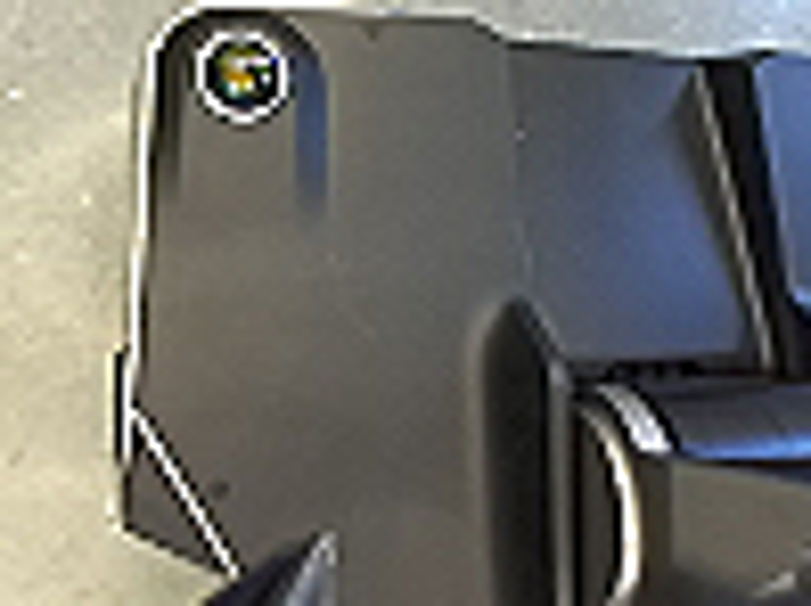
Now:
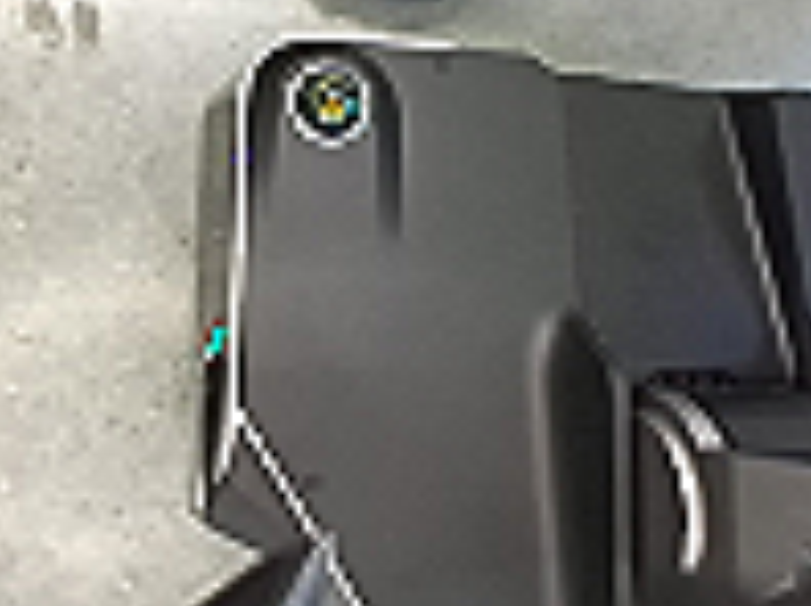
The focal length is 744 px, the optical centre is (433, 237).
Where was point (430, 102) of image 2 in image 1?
[359, 73]
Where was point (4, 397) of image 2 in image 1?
out of view
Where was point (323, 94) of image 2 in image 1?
[235, 64]
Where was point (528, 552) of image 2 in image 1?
[459, 565]
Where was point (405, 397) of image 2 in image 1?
[324, 395]
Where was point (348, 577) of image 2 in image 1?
hidden
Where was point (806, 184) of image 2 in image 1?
[788, 155]
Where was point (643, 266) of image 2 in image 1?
[603, 247]
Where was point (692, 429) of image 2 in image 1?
[632, 431]
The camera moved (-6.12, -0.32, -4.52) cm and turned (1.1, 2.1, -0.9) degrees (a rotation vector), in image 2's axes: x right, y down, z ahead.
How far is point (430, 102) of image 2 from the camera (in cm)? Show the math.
In image 1: (359, 73)
Lens distortion: small
Without the rotation = (359, 73) rotated by (-1.1, -2.1, 0.9) degrees = (334, 86)
Shift in x = 334 - 430 = -96 px
Pixels from centre = 334 - 433 = -99 px
Depth = (focal length · move right - pixels from centre · move ahead) / shift = (744 · (-6.12) - (-99) · (-4.52)) / (-96) = (-4553.28 - 447.48) / (-96) = -5000.76 / (-96) = 52.1 cm
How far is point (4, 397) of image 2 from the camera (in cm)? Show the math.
In image 1: out of view, so can't triangulate
Depth ≈ 69.1 cm
